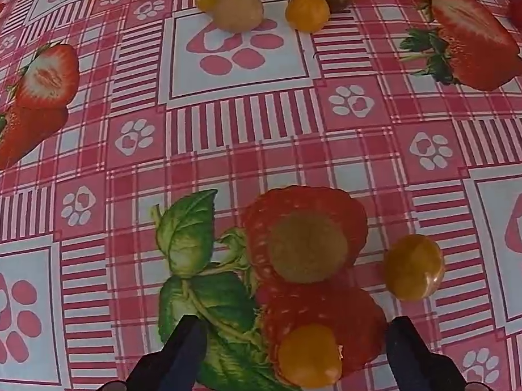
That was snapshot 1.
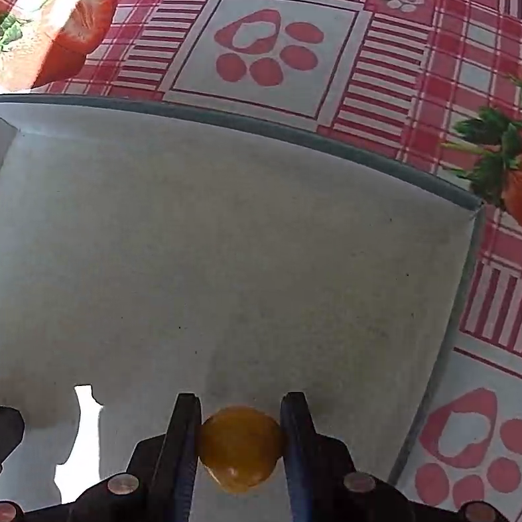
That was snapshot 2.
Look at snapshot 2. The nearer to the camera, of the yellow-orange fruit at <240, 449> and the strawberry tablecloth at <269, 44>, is the yellow-orange fruit.
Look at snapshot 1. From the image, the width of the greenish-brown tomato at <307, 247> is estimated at 2.6 cm.
